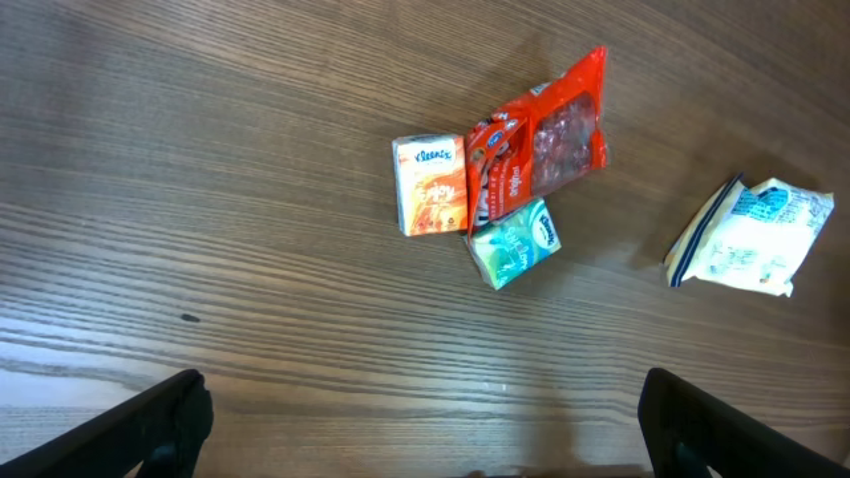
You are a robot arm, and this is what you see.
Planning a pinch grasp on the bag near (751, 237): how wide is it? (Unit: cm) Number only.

14.0

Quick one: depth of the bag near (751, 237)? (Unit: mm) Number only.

434

